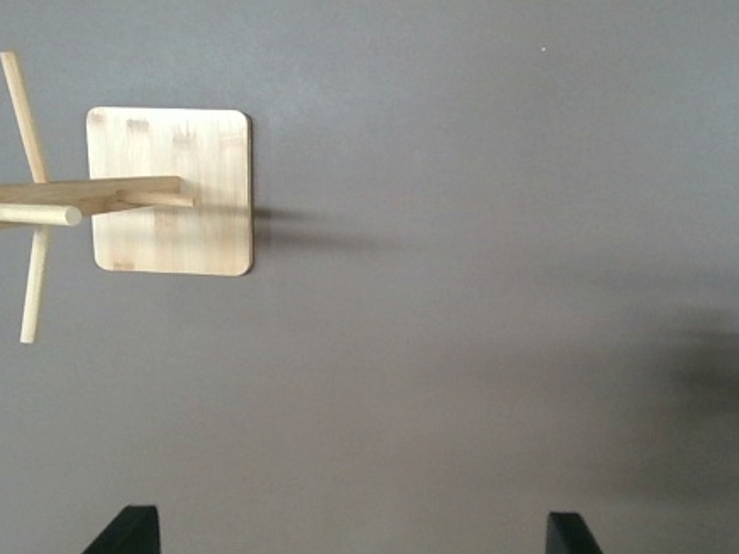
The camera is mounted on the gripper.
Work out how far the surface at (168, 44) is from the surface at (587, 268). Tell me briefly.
approx 17.9 inches

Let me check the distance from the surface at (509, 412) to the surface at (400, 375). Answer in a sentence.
I'd say 4.6 inches.

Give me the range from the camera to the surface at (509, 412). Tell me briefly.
Depth: 26.1 inches.

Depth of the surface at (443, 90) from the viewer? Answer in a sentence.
The surface at (443, 90) sits about 24.3 inches away.

